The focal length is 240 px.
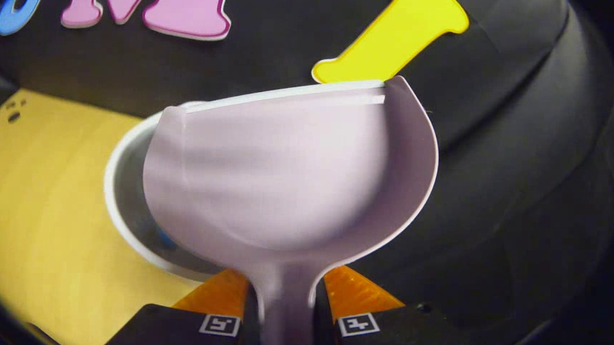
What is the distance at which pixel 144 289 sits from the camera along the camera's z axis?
0.269 metres

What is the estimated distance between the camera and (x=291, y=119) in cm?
16.7

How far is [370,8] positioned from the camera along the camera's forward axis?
222 mm

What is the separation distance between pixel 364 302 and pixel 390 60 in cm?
34.8

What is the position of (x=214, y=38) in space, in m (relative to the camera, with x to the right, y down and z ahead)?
(-0.132, -0.222, 0.262)

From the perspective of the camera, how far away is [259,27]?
9.98 inches

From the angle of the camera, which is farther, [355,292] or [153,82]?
[153,82]

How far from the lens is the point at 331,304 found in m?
0.087

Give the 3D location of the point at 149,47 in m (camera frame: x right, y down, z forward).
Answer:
(-0.253, -0.230, 0.255)

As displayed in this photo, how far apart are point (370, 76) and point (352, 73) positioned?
3.0cm

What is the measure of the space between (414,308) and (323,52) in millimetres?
343

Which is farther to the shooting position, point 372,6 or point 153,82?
point 153,82

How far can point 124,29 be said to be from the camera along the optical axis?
20.7cm

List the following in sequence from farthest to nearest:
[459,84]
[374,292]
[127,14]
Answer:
[459,84]
[127,14]
[374,292]

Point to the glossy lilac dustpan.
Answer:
(285, 173)

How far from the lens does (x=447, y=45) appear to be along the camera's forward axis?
0.255 m

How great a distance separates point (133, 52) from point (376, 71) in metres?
0.413

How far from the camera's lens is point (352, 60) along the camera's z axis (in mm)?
303
